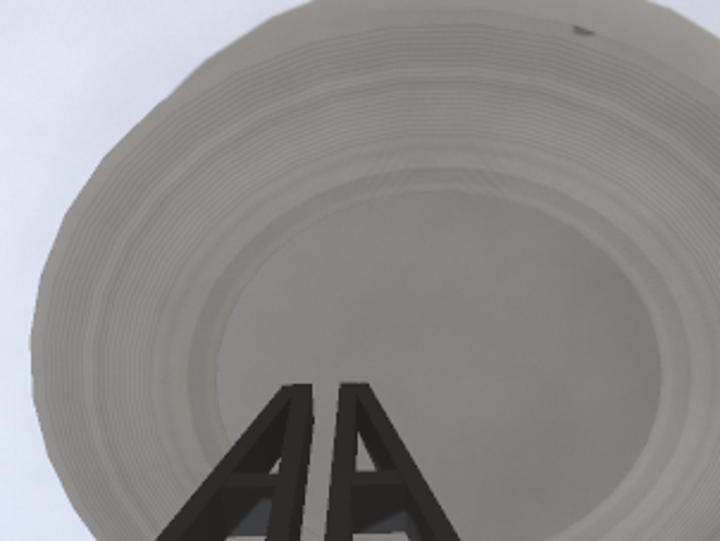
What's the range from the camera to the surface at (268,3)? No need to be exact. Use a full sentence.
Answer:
Judging by eye, the surface at (268,3) is 20cm from the camera.
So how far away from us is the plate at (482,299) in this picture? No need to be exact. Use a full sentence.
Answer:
In camera coordinates, the plate at (482,299) has a depth of 23cm.
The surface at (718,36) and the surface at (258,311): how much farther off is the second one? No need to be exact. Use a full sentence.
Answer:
Depth-wise, the surface at (258,311) exceeds the surface at (718,36) by 4cm.
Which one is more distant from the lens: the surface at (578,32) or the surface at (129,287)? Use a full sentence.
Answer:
Between the surface at (578,32) and the surface at (129,287), the more distant from the lens is the surface at (129,287).
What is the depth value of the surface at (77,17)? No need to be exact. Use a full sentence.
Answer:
Measured from the camera, the surface at (77,17) is 20cm away.
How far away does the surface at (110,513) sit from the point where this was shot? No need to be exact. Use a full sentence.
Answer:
The surface at (110,513) appears at a camera distance of 25cm.
